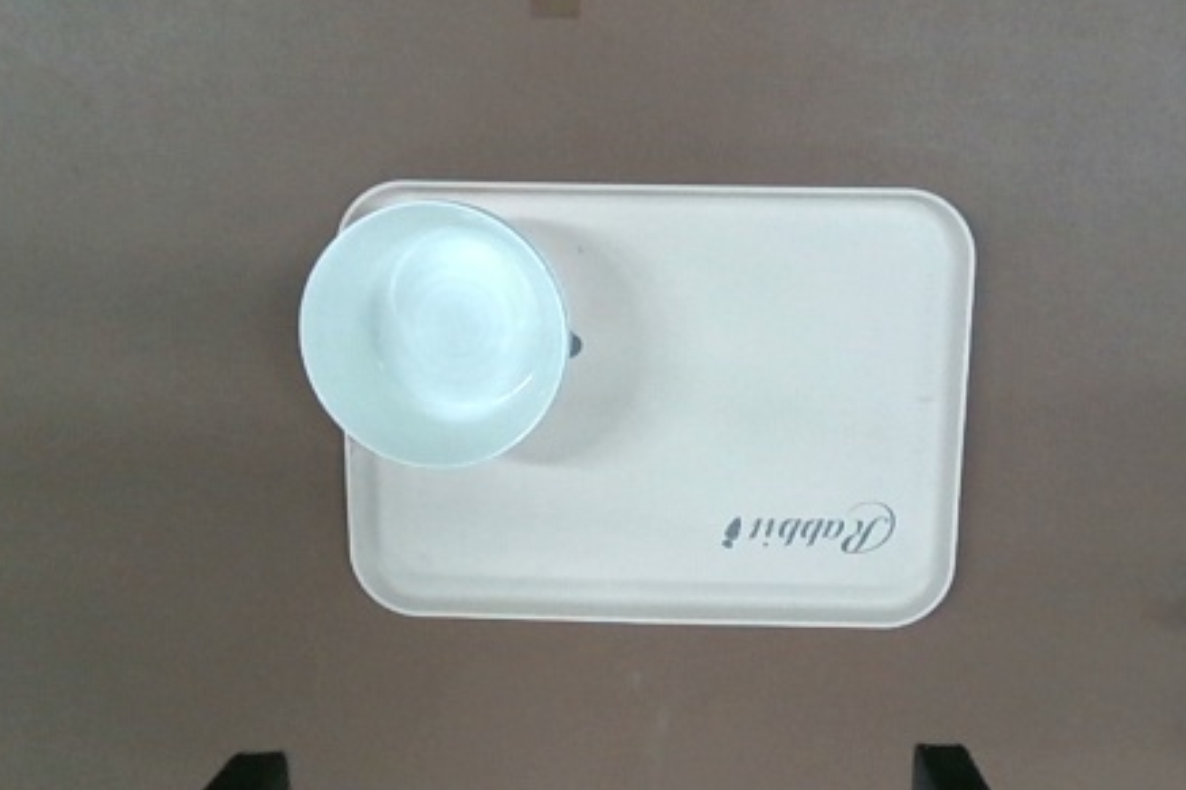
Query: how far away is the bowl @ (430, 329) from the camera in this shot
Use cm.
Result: It's roughly 50.3 centimetres from the lens.
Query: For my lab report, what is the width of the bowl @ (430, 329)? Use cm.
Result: Best guess: 12.0 centimetres.
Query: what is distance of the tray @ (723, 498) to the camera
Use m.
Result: The depth is 0.533 metres.
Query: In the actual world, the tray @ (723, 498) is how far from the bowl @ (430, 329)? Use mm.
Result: Just about 167 millimetres.
